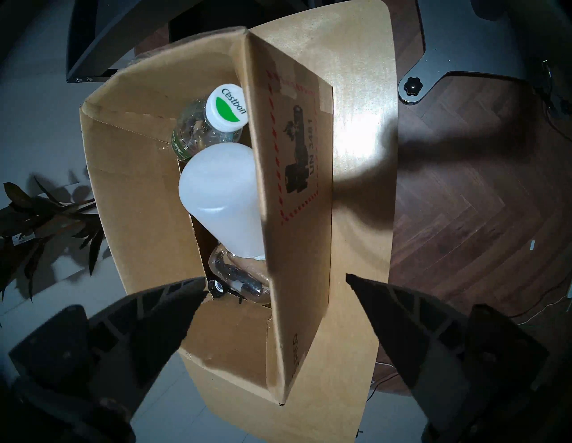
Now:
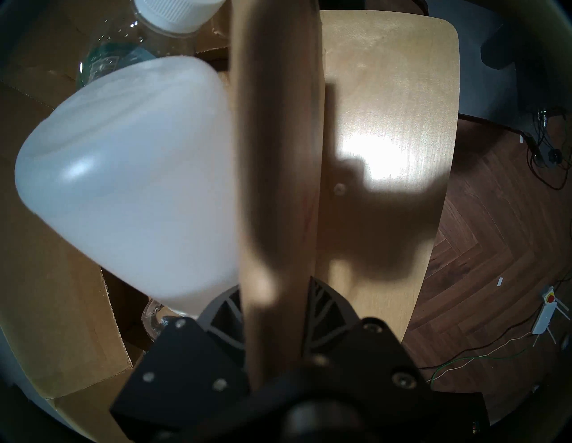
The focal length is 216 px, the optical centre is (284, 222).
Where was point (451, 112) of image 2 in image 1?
[390, 97]
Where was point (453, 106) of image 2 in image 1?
[391, 90]
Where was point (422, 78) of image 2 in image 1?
[355, 69]
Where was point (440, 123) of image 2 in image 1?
[380, 111]
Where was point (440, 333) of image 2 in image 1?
[475, 303]
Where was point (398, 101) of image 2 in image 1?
[334, 99]
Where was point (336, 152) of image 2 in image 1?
hidden
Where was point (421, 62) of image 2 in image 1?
[352, 53]
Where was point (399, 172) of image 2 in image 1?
[347, 166]
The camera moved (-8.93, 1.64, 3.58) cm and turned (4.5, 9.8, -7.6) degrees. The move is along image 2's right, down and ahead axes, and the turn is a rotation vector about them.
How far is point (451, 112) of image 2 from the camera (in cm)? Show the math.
Same point in image 1: (390, 97)
Lens distortion: too large to triangulate
Estimated depth: about 19.8 cm
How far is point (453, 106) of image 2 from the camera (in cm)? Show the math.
Same point in image 1: (391, 90)
Lens distortion: too large to triangulate
Estimated depth: about 19.6 cm
